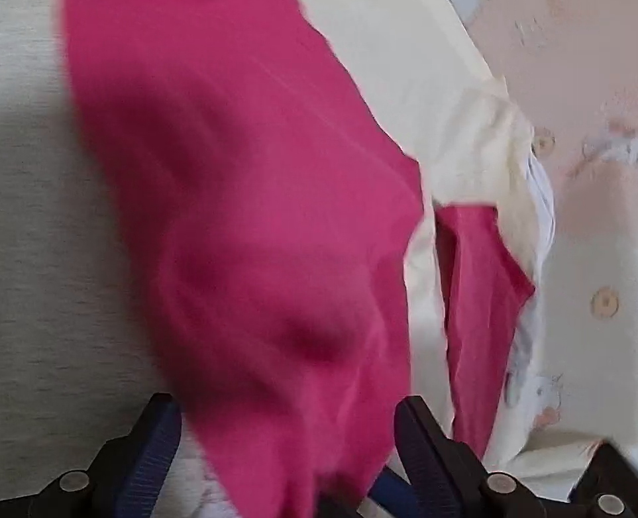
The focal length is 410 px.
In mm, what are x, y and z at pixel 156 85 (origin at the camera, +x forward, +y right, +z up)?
(123, -55, 61)

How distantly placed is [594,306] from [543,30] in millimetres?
502

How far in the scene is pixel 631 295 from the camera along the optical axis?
613mm

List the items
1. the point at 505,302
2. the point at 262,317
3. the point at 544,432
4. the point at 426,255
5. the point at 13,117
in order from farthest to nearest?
the point at 544,432, the point at 505,302, the point at 426,255, the point at 262,317, the point at 13,117

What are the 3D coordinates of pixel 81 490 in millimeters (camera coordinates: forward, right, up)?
(61, -48, -46)

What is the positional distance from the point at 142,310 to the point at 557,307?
77.5cm

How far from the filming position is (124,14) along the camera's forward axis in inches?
4.70

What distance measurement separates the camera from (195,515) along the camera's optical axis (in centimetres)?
12.0

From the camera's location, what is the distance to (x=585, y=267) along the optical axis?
67.3cm

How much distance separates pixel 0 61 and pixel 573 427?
86.0 centimetres

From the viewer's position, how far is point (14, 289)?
92 mm

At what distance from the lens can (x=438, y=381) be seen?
276 mm

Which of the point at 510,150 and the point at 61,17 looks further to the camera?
the point at 510,150

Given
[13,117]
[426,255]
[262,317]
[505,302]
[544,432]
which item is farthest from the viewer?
[544,432]

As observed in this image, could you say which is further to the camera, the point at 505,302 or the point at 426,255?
the point at 505,302

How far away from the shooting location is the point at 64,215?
0.350 ft

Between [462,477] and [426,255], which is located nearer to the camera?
[462,477]

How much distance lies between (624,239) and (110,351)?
2.849 feet

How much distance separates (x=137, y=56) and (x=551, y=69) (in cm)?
72.1

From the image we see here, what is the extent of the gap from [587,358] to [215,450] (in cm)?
74.7

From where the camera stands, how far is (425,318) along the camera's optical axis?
0.265 metres

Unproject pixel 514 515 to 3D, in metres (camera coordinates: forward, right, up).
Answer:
(0.060, 0.039, -0.048)

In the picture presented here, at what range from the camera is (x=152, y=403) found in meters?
0.100
